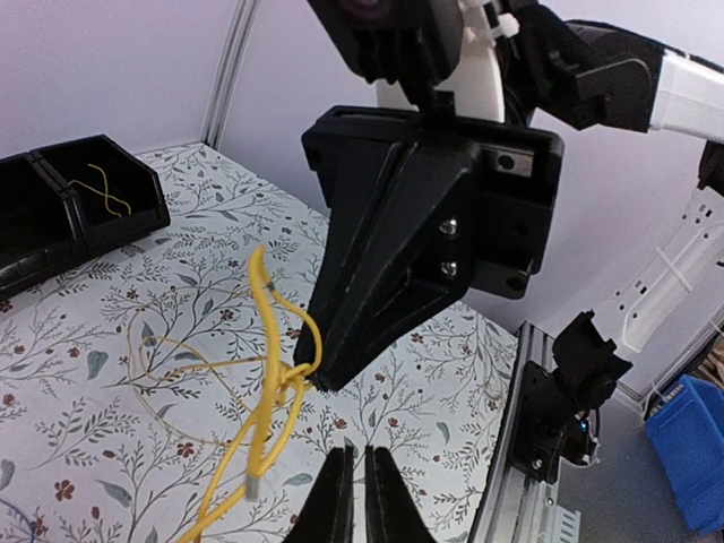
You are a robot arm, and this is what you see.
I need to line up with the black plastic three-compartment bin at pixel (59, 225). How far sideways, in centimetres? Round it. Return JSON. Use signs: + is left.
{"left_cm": 33}
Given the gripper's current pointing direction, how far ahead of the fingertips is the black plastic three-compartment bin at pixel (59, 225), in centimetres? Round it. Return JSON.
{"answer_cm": 25}
